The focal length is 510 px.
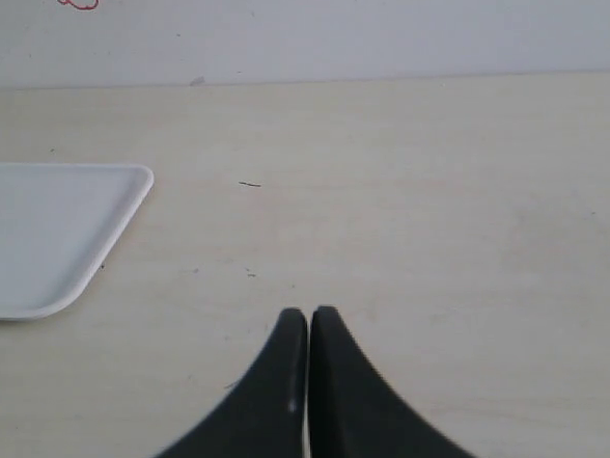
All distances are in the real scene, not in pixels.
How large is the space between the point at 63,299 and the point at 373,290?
218 mm

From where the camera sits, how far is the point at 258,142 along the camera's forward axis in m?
0.535

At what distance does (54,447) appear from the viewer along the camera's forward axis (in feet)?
0.939

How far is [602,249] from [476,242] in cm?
8.7

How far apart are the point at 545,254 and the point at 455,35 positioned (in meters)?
0.333

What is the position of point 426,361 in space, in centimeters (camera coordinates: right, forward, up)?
(7.3, 30.9, -7.9)

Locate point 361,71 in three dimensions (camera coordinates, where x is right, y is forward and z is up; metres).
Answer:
(0.071, 0.634, 0.198)

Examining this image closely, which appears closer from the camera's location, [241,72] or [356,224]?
[356,224]

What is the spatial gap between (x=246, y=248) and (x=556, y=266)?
22.7cm

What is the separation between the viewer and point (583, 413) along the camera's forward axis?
0.908ft

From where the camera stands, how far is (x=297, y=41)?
61.8cm

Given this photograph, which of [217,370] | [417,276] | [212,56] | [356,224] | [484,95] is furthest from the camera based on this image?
[212,56]

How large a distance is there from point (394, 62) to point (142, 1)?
312 millimetres

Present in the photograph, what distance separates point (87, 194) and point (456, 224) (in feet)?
1.086

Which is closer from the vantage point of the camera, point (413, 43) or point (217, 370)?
point (217, 370)

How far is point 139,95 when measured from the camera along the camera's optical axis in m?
0.656

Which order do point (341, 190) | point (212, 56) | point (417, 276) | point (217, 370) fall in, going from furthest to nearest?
point (212, 56), point (341, 190), point (417, 276), point (217, 370)

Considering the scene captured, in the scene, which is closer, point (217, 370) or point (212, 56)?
point (217, 370)

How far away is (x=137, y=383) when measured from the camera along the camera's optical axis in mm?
314

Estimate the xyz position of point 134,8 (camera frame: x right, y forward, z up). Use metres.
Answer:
(-0.206, 0.614, 0.265)

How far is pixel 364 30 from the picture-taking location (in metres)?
0.603

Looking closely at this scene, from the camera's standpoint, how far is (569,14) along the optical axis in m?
0.570

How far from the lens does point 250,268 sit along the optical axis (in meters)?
0.384
